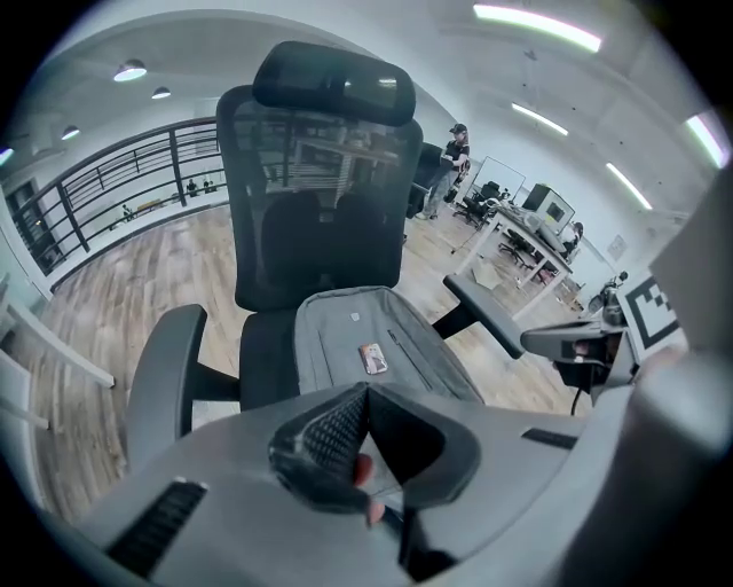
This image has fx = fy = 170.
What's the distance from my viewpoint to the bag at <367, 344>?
The depth of the bag at <367, 344> is 14.4 inches.
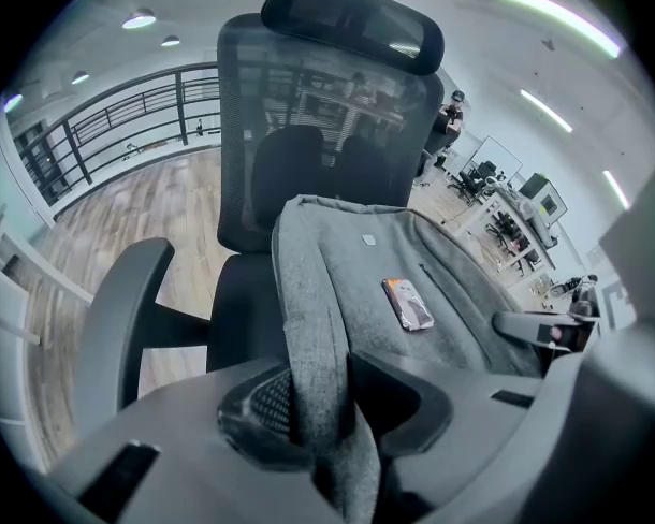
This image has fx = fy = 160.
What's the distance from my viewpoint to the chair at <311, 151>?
The depth of the chair at <311, 151> is 11.2 inches.
